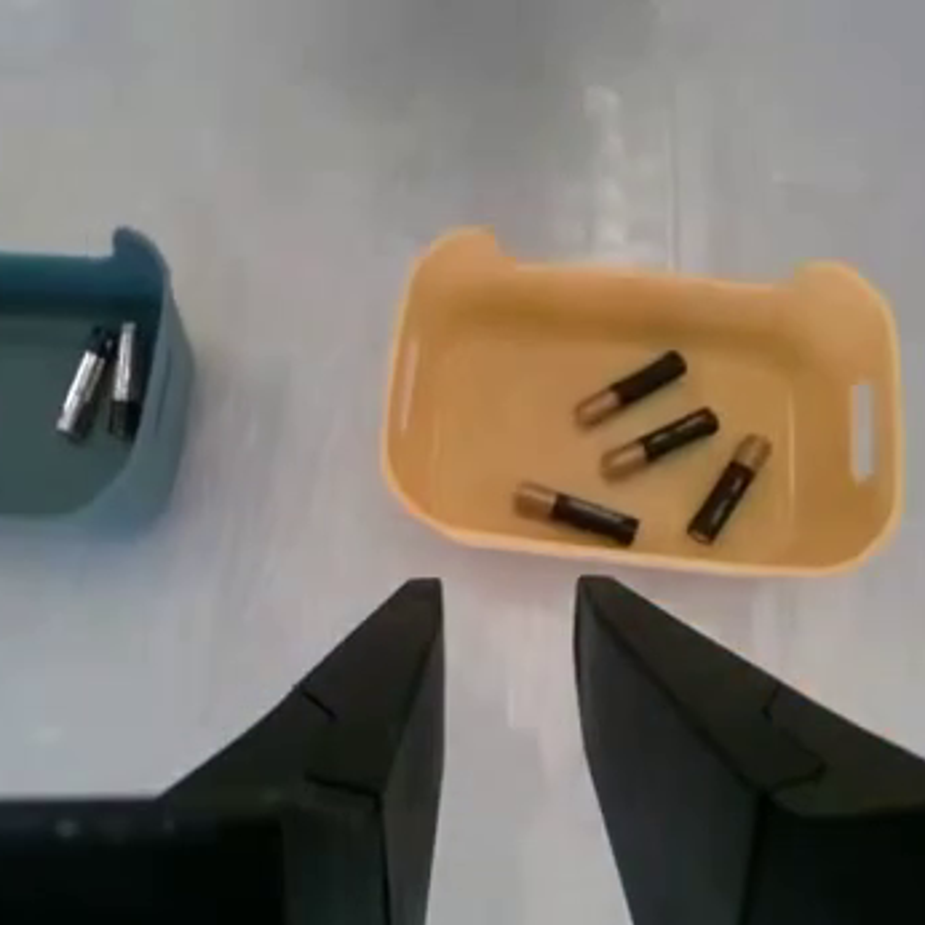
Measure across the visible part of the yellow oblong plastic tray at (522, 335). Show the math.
True size: about 10.1 cm
Edges: (633, 563), (659, 273)
Apparent size = sqrt((659 - 633)^2 + (563 - 273)^2) = 291 px
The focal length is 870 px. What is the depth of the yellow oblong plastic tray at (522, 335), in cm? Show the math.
Distance from the camera = focal length * true size / apparent size = 870 * 10.1 / 291 = 30.2 cm
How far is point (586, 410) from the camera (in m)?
0.31
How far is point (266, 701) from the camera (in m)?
0.30
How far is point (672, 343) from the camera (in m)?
0.32
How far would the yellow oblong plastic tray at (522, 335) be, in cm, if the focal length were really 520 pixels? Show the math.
Distance from the camera = focal length * true size / apparent size = 520 * 10.1 / 291 = 18.0 cm
